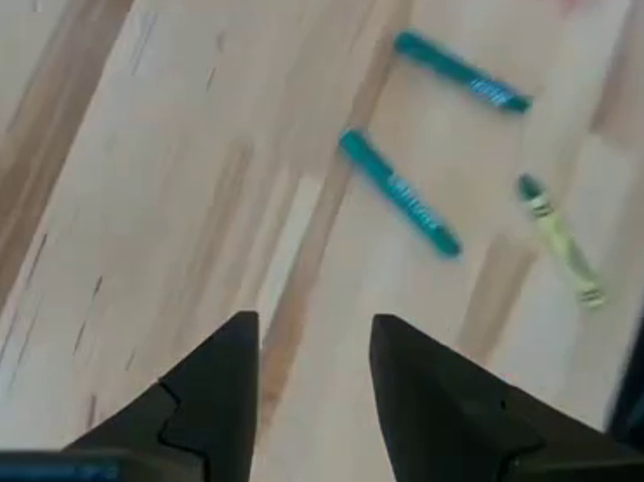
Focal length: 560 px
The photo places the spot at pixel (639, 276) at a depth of 35.5 cm.
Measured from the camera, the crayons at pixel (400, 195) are 24.1 cm away.
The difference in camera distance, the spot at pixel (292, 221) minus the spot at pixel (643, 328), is -12.3 cm.
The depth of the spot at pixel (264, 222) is 21.0 cm.
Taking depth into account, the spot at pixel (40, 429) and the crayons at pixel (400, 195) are 16.2 cm apart.
